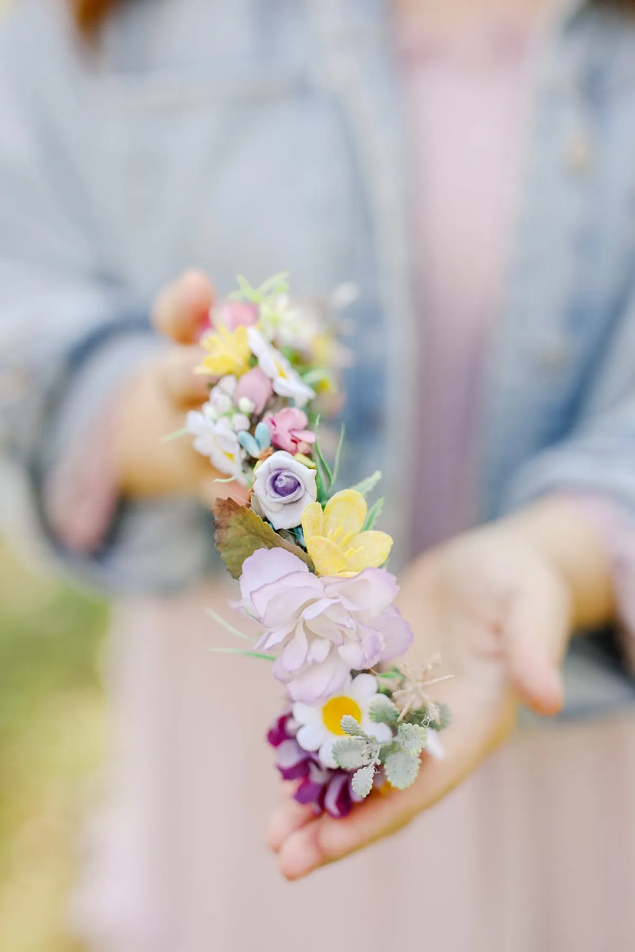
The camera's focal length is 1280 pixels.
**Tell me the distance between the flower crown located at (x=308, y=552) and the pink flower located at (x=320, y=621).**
2.0 cm

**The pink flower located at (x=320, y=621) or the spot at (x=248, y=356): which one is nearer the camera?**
The pink flower located at (x=320, y=621)

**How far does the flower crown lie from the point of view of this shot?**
35.6 cm

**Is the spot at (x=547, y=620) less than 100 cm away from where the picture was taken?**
Yes

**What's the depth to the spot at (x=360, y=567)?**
35.6 cm

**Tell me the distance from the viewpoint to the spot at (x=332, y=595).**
34.6 cm

